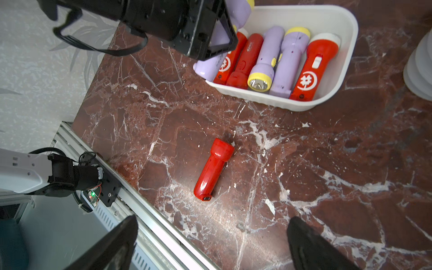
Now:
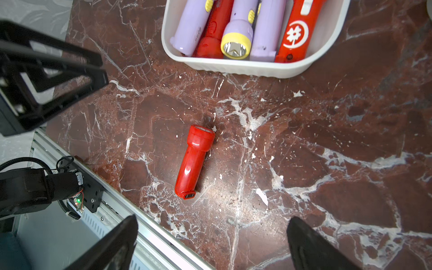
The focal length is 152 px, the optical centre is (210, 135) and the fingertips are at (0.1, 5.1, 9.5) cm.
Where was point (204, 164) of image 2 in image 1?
[221, 173]
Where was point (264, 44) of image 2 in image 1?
[282, 84]
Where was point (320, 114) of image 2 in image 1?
[322, 143]
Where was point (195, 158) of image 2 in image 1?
[216, 166]
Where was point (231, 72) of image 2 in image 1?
[252, 100]
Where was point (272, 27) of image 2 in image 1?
[289, 73]
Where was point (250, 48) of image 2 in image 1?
[271, 85]
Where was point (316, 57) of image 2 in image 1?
[322, 100]
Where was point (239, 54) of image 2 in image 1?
[261, 88]
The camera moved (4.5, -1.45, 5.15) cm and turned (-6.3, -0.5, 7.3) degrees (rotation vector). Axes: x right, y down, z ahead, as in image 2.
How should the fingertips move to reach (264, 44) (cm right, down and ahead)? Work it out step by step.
In image 1: (282, 84)
Lens distortion: small
Corrected for the turn = (282, 84) rotated by (6.3, 0.5, -7.3) degrees = (279, 55)
Shift in x = 279 - 264 = 15 px
Pixels from centre = 279 - 210 = 69 px
Depth = (focal length * move right - pixels from centre * move ahead) / shift = (152 * 4.5 - 69 * 5.15) / 15 = (684 - 355.35) / 15 = 328.65 / 15 = 21.9 cm
Right of the camera ~ 7.7 cm
Down from the camera ~ -12.3 cm
From the fingertips = (right, down, depth) - fingertips = (7.7, -12.3, 21.9) - (0.1, 5.1, 9.5) = (7.6, -17.4, 12.4) cm
Would closing now pinch that exact spot? no
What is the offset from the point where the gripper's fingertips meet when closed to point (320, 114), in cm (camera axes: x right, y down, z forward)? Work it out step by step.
In image 1: (322, 143)
Lens distortion: small
Corrected for the turn = (322, 143) rotated by (6.3, 0.5, -7.3) degrees = (324, 112)
Shift in x = 324 - 320 = 4 px, too small to triangulate
Depth ~ 21.9 cm
Right of the camera ~ 15.8 cm
Down from the camera ~ -2.8 cm
From the fingertips = (right, down, depth) - fingertips = (15.8, -2.8, 21.9) - (0.1, 5.1, 9.5) = (15.7, -7.9, 12.4) cm
Would closing now pinch that exact spot? no
